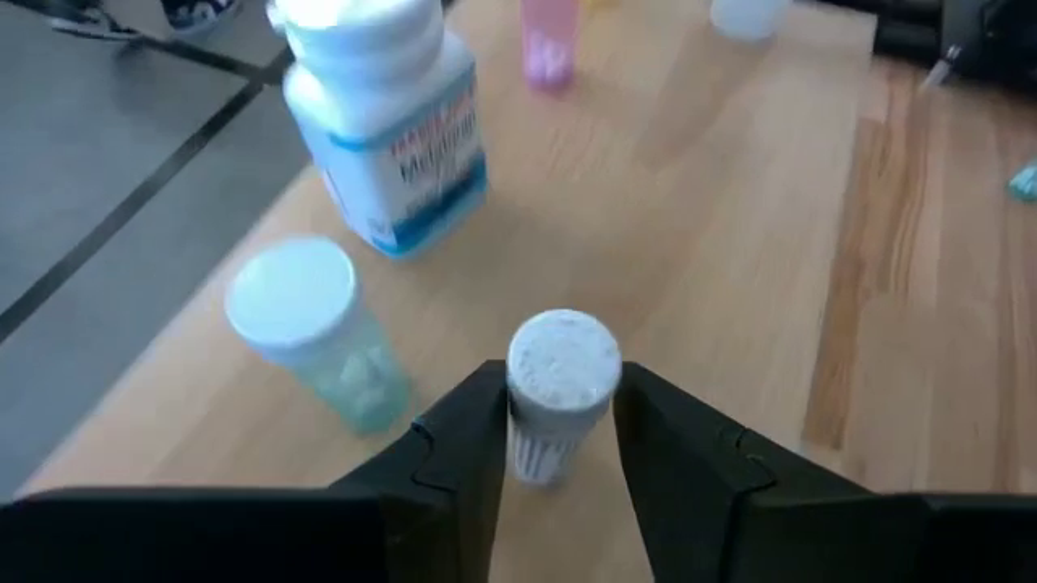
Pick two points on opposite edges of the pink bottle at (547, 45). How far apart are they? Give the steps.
True size ≈ 2.3 cm
Endpoints: (522, 45), (576, 45)
Size in the image = 576 − 522 = 54 px
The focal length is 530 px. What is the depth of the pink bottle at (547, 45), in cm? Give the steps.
Depth = focal length × true size / size in the image = 530 × 2.3 / 54 = 22.6 cm
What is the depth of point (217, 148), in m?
1.620
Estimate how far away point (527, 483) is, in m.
0.145
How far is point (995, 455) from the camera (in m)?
0.286
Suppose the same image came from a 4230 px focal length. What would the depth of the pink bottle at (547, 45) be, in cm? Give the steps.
Depth = focal length × true size / size in the image = 4230 × 2.3 / 54 = 180.2 cm
